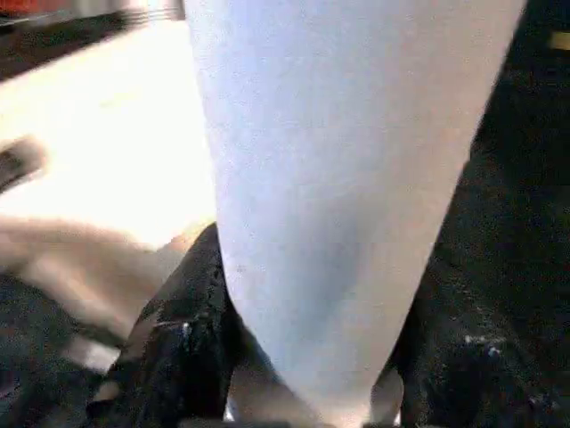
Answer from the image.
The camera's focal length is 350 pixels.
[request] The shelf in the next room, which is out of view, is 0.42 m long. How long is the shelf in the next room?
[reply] 0.42 m
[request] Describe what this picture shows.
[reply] A large pale object, narrower at the bottom, fills the middle of a close-up view between dark gripper parts, with a blurry background that is bright on the left and dark on the right.
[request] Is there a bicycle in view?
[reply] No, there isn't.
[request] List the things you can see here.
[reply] A pale tapering object, dark gripper parts, a bright blurry surface
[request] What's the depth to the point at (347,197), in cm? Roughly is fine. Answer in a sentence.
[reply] The range from the camera to the point at (347,197) is 5 cm.
